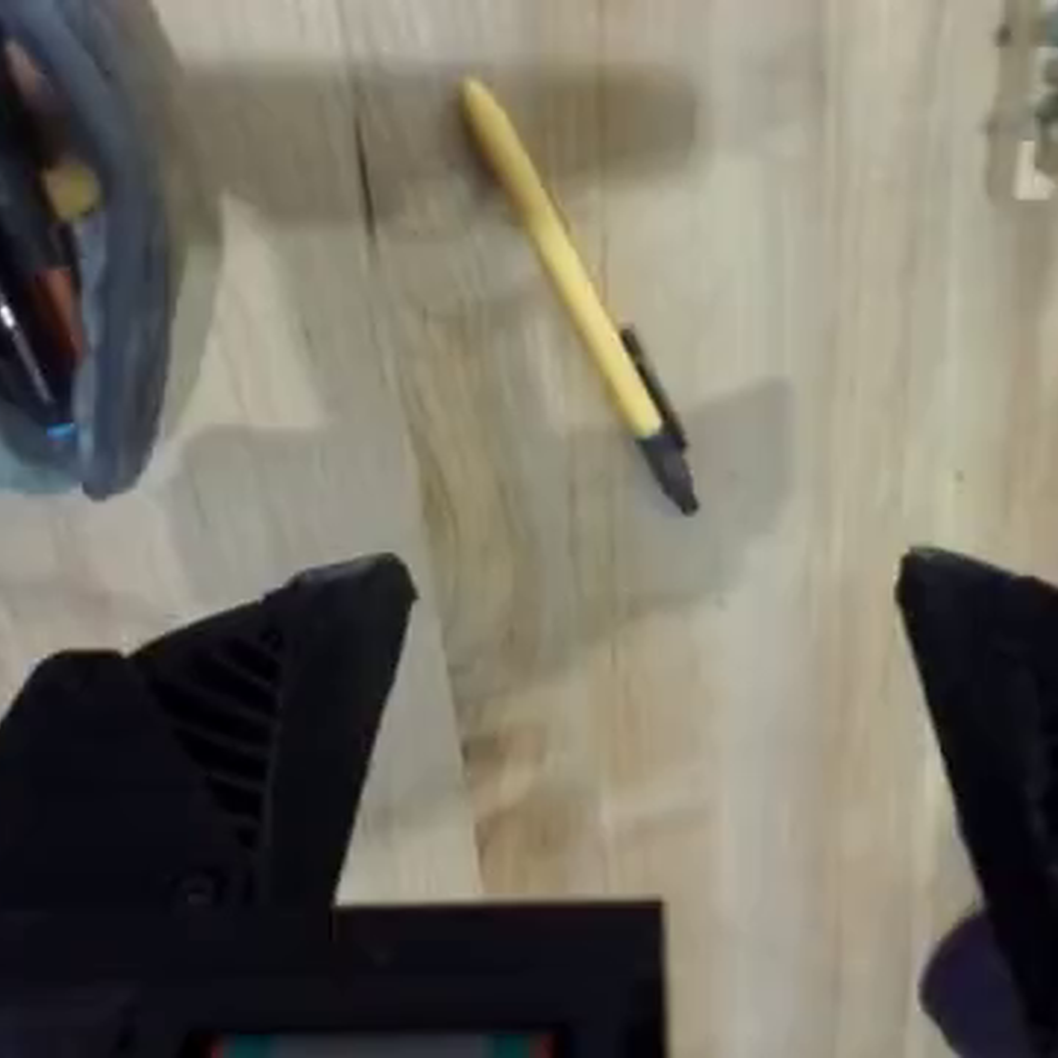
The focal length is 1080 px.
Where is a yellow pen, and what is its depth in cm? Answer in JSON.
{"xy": [645, 409], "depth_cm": 32.8}
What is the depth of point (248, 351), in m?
0.294
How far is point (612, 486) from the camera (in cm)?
34.5
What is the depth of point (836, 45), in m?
0.317
